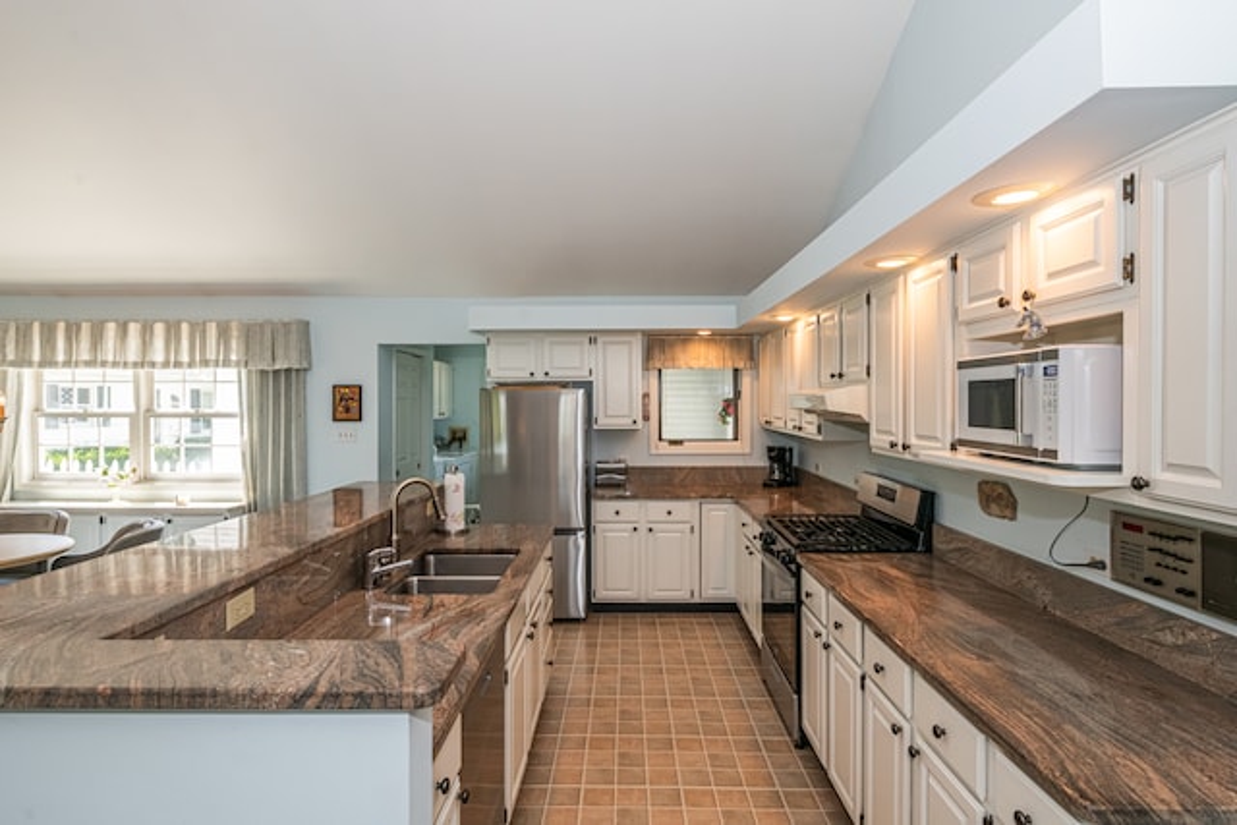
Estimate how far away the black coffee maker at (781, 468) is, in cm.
470.7
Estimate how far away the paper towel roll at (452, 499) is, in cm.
295.1
